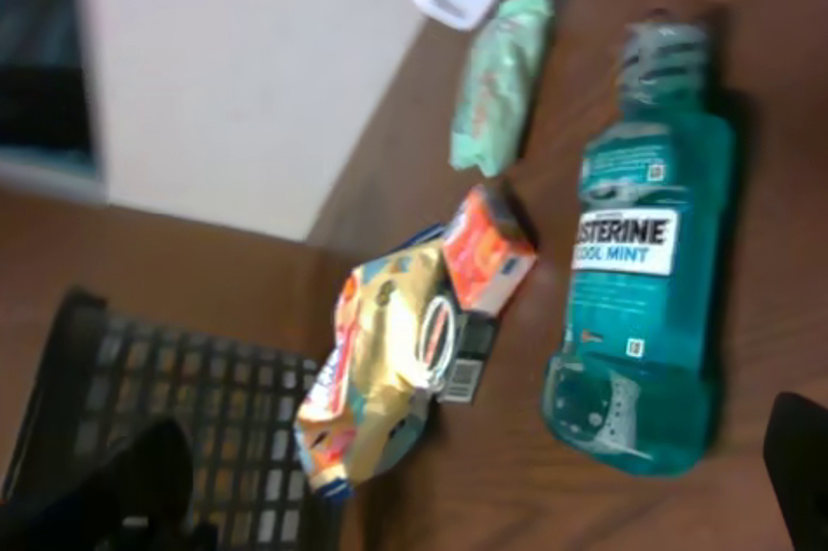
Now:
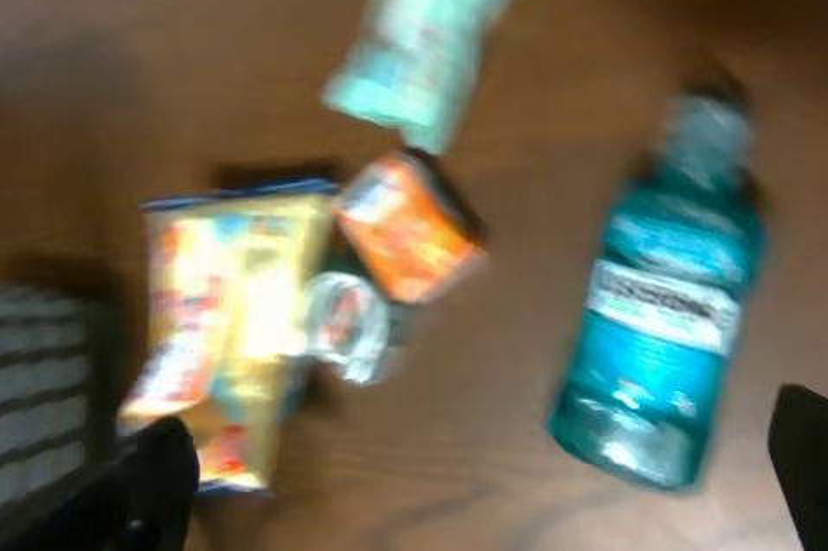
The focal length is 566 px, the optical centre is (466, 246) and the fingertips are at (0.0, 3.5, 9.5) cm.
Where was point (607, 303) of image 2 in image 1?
[577, 255]
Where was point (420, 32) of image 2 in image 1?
[476, 80]
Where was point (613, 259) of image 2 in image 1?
[584, 211]
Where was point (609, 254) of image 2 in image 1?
[583, 208]
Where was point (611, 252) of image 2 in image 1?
[583, 205]
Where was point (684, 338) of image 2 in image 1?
[634, 268]
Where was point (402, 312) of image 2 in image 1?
[465, 319]
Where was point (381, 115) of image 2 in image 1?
[466, 158]
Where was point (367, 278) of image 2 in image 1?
[452, 296]
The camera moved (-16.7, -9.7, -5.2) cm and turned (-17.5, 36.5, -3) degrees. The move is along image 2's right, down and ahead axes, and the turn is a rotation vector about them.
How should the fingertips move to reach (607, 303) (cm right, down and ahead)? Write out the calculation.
Same point in image 1: (577, 255)
Lens distortion: small
Corrected for the turn = (577, 255) rotated by (17.5, -36.5, 3) degrees = (195, 60)
Shift in x = 195 - 607 = -412 px
Pixels from centre = 195 - 466 = -271 px
Depth = (focal length * move right - pixels from centre * move ahead) / shift = (566 * (-16.7) - (-271) * (-5.2)) / (-412) = (-9452.2 - 1409.2) / (-412) = -10861.4 / (-412) = 26.4 cm
Right of the camera = (x - centre x) * depth / focal length = (607 - 466) * 26.4 / 566 = 6.6 cm
Down from the camera = (y - centre y) * depth / focal length = (303 - 246) * 26.4 / 566 = 2.7 cm
From the fingertips = (right, down, depth) - fingertips = (6.6, 2.7, 26.4) - (0.0, 3.5, 9.5) = (6.6, -0.8, 16.9) cm
If I closed now, would that point be between the fingertips? no
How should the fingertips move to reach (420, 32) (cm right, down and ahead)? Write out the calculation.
Same point in image 1: (476, 80)
Lens distortion: small
Corrected for the turn = (476, 80) rotated by (17.5, -36.5, 3) degrees = (40, -225)
Shift in x = 40 - 420 = -380 px
Pixels from centre = 40 - 466 = -426 px
Depth = (focal length * move right - pixels from centre * move ahead) / shift = (566 * (-16.7) - (-426) * (-5.2)) / (-380) = (-9452.2 - 2215.2) / (-380) = -11667.4 / (-380) = 30.7 cm
Right of the camera = (x - centre x) * depth / focal length = (420 - 466) * 30.7 / 566 = -2.5 cm
Down from the camera = (y - centre y) * depth / focal length = (32 - 246) * 30.7 / 566 = -11.6 cm
From the fingertips = (right, down, depth) - fingertips = (-2.5, -11.6, 30.7) - (0.0, 3.5, 9.5) = (-2.5, -15.1, 21.2) cm
If I closed now, would that point be between the fingertips? no
